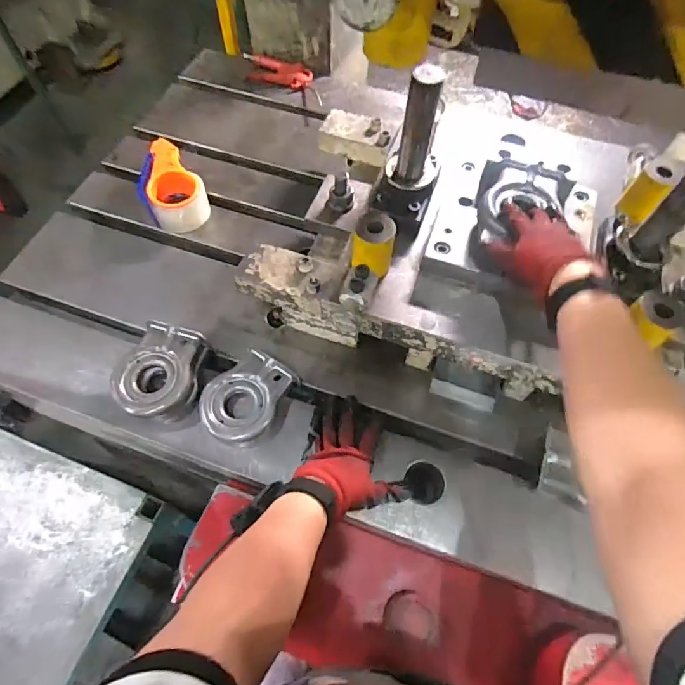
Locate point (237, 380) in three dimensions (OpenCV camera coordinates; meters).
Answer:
(-0.136, 0.049, 0.584)

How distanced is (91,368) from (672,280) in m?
0.836

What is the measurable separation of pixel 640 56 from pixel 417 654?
0.608 meters

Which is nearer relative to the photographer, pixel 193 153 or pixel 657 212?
pixel 657 212

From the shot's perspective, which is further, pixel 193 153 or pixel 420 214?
pixel 193 153

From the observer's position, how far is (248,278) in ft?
1.982

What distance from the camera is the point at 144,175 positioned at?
0.731 m

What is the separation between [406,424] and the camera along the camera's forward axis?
583 millimetres

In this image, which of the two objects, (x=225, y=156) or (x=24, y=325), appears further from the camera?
(x=225, y=156)

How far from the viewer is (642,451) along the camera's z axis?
28.5 centimetres

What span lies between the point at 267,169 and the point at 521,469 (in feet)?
2.120

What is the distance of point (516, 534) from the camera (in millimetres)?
539

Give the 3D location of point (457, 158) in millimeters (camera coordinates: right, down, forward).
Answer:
(212, -339, 831)

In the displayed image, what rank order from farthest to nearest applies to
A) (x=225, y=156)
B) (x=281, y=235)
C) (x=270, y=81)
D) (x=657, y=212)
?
(x=270, y=81), (x=225, y=156), (x=281, y=235), (x=657, y=212)

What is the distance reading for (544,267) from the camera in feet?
1.386

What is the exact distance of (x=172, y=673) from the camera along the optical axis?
0.794 ft

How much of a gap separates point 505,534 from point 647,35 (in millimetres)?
498

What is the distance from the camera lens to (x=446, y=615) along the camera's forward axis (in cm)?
53.9

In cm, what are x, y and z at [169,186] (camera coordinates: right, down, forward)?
(-29.0, -26.1, 75.3)

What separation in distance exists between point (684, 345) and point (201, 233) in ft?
2.390

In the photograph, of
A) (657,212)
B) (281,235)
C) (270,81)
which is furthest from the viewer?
(270,81)

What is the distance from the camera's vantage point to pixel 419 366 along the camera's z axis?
62.5cm

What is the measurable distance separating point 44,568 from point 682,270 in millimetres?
1187
